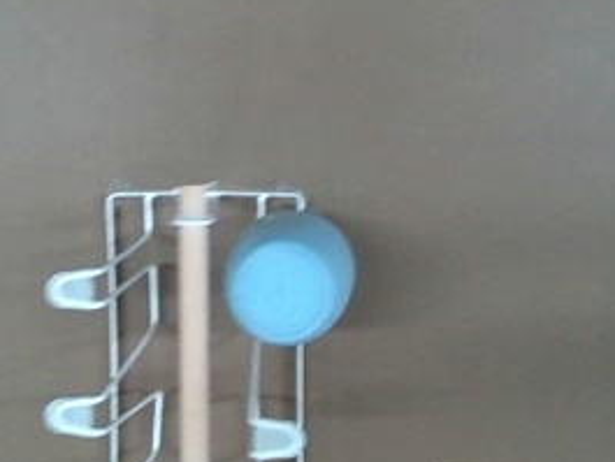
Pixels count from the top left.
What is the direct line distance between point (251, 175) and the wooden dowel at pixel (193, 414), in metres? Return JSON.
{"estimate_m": 0.210}
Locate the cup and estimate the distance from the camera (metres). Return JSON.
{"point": [288, 279], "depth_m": 0.463}
